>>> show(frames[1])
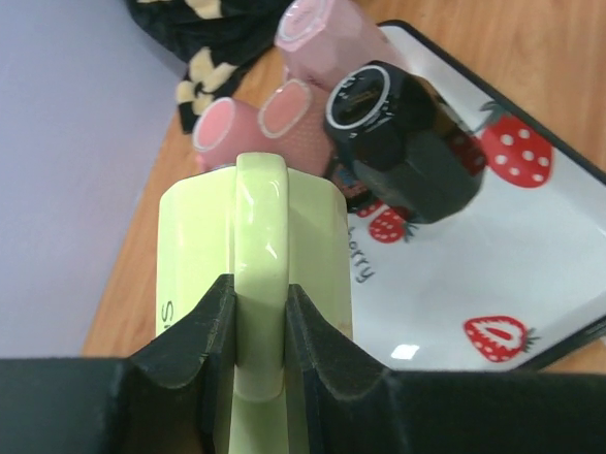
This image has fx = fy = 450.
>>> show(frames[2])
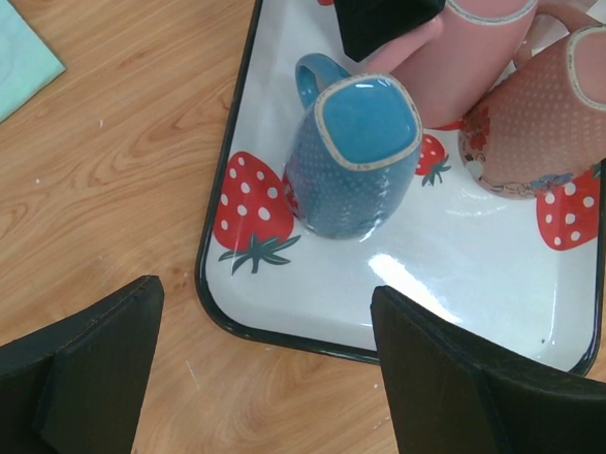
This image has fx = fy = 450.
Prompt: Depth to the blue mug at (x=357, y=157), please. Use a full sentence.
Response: The camera is separated from the blue mug at (x=357, y=157) by 212 mm.

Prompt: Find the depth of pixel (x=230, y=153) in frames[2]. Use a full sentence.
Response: The image puts pixel (x=230, y=153) in frames[2] at a depth of 315 mm.

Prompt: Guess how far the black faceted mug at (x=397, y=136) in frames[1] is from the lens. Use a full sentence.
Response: From the lens, the black faceted mug at (x=397, y=136) in frames[1] is about 280 mm away.

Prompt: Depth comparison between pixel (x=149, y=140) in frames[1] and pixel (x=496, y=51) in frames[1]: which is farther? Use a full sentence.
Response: Between pixel (x=149, y=140) in frames[1] and pixel (x=496, y=51) in frames[1], the object deeper in the scene is pixel (x=149, y=140) in frames[1].

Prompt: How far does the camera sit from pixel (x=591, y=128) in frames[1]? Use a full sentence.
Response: The estimated depth of pixel (x=591, y=128) in frames[1] from the camera is 311 mm.

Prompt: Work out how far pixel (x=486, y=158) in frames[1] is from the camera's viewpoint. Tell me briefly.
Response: Pixel (x=486, y=158) in frames[1] is at a depth of 343 mm.

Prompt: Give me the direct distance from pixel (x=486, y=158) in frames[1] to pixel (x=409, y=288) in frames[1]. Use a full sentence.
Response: The estimated distance from pixel (x=409, y=288) in frames[1] to pixel (x=486, y=158) in frames[1] is 112 mm.

